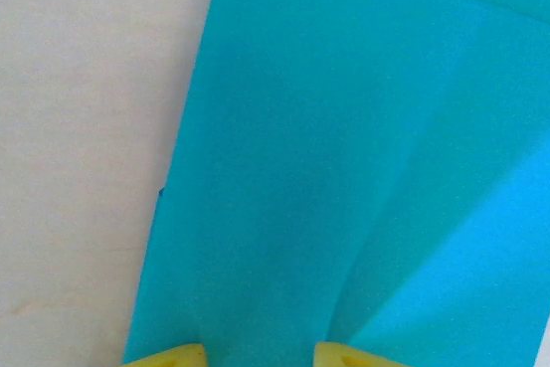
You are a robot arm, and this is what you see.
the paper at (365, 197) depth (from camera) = 8.6 cm
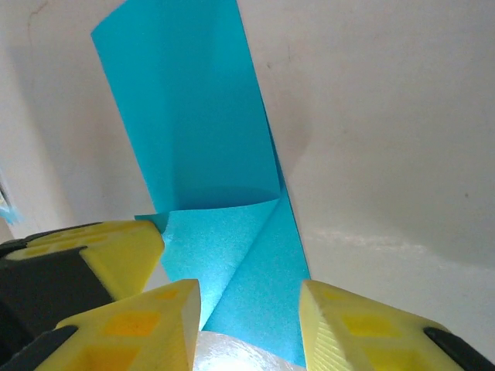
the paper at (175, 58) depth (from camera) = 13.4 cm
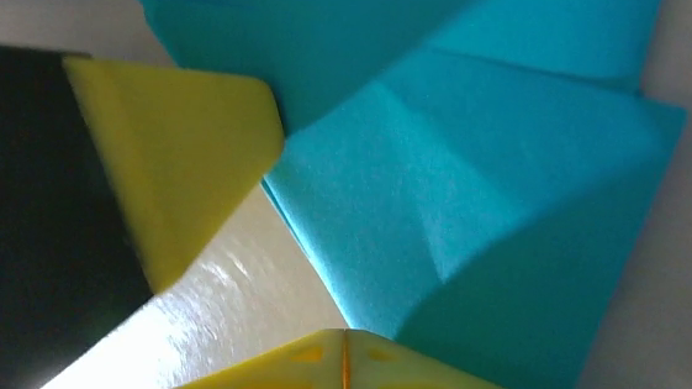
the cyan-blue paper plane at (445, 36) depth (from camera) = 7.4 cm
